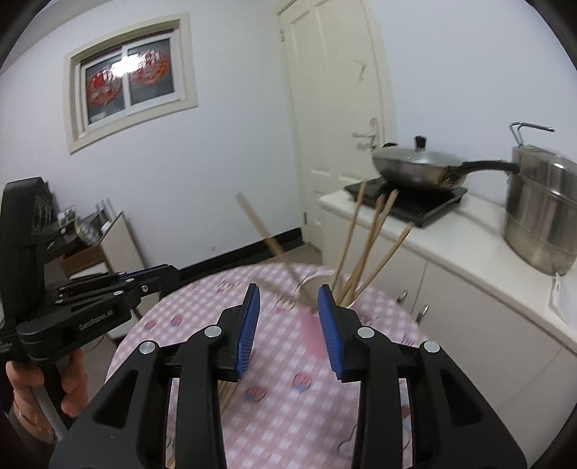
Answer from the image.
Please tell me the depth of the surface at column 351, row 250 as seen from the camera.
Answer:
61.7 centimetres
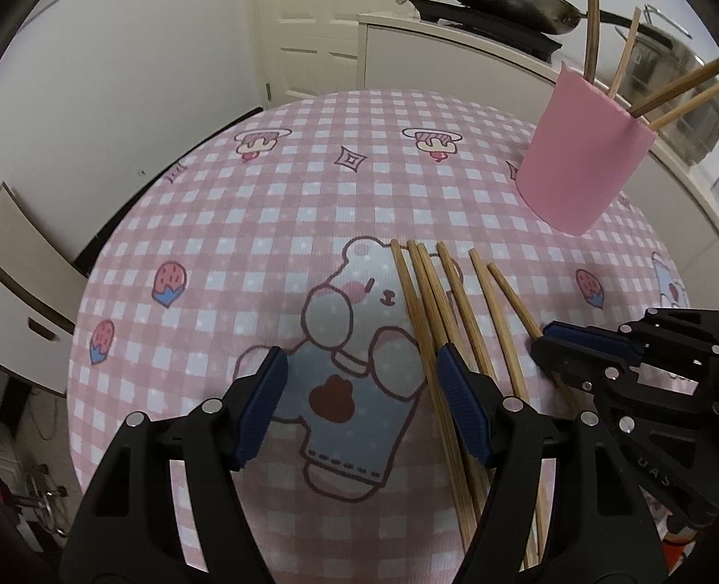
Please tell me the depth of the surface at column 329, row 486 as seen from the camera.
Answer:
10.1 centimetres
